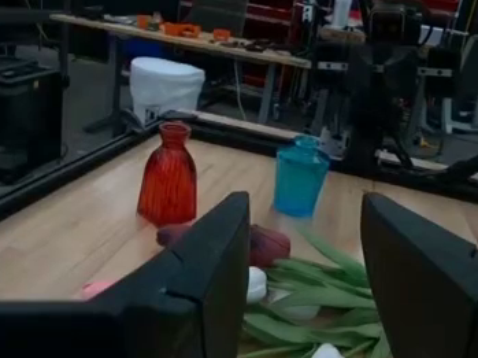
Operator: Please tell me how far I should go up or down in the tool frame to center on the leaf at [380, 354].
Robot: 9.1 inches down
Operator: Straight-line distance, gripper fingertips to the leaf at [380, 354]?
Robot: 12.0 inches
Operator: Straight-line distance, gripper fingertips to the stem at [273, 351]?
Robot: 10.9 inches
